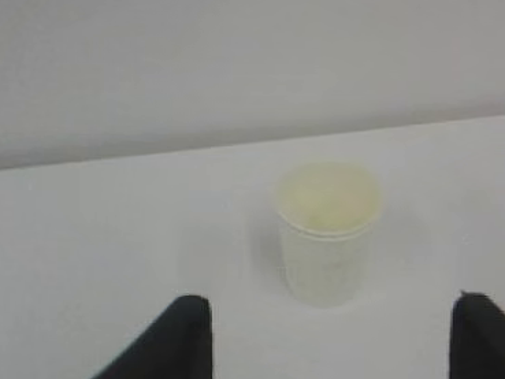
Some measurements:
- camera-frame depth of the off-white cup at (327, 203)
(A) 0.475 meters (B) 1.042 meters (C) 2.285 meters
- A
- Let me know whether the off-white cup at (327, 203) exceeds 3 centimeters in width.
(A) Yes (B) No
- A
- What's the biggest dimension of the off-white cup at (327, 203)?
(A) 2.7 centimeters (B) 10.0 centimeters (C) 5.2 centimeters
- B
